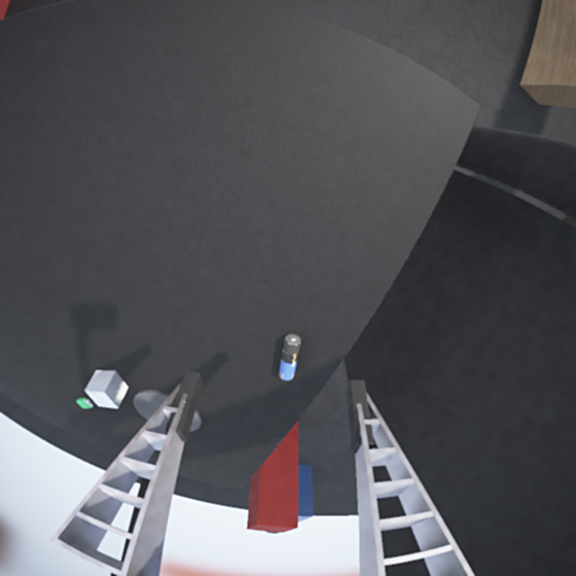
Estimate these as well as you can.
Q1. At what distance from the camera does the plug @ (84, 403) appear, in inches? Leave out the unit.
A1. 13.2

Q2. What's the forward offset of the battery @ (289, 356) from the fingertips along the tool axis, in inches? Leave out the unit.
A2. 3.4

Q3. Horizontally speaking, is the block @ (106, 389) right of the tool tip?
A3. No

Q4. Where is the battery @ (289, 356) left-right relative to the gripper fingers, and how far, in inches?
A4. 0.2 right

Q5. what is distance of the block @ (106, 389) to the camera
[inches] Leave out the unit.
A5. 10.6

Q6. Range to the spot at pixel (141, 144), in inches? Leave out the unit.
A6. 6.3

